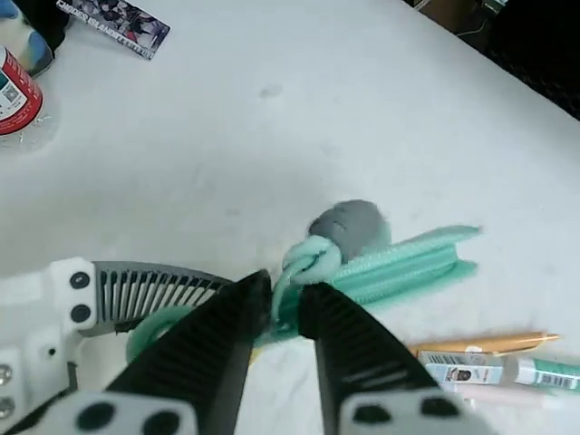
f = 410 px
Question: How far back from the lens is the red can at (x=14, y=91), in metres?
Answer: 0.343 m

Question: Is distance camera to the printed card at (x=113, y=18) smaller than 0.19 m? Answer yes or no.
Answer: No

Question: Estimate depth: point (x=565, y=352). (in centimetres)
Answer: 34.0 cm

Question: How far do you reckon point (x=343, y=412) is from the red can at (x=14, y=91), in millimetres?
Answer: 391 mm

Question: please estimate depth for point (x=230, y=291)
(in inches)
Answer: 4.9 in

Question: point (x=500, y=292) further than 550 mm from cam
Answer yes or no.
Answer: No

